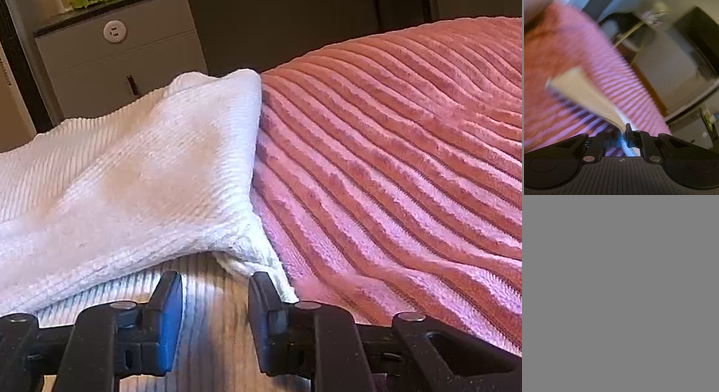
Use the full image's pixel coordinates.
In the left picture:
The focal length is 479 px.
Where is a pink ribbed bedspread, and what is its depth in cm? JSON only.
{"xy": [495, 189], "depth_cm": 17.1}
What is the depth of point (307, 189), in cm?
21.2
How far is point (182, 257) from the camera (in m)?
0.170
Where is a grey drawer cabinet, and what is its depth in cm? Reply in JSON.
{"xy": [124, 55], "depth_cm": 114.9}
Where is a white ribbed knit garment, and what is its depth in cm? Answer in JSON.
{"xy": [93, 189], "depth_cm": 24.2}
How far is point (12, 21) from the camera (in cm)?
122.0
